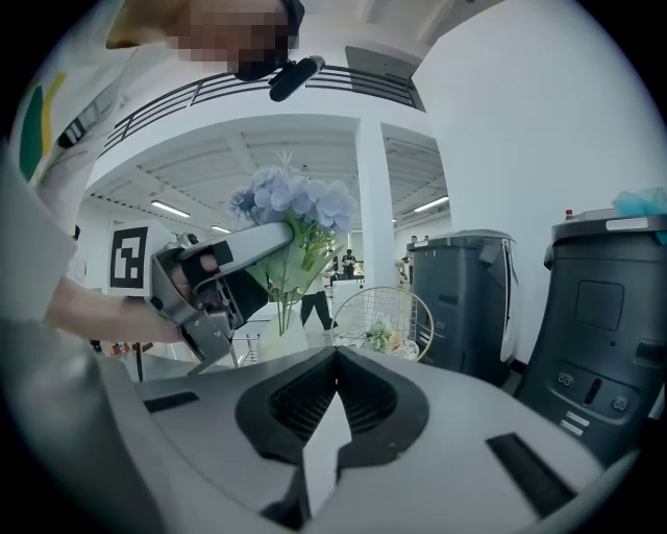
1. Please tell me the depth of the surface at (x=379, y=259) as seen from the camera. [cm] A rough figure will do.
130cm
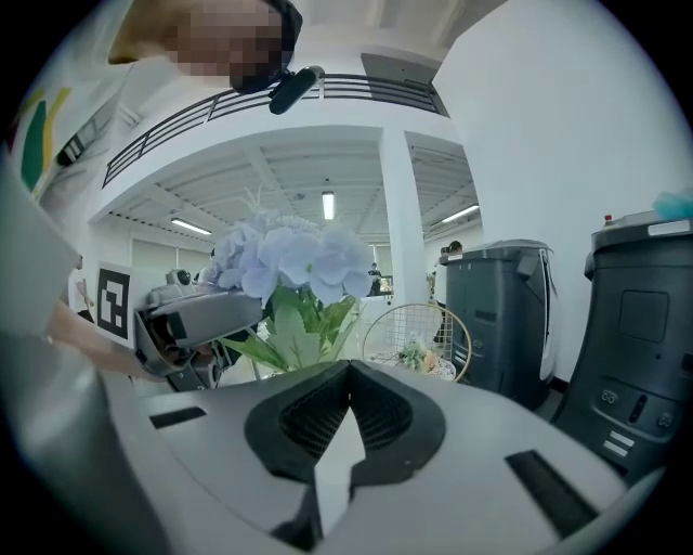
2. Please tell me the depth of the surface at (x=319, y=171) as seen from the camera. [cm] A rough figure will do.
227cm
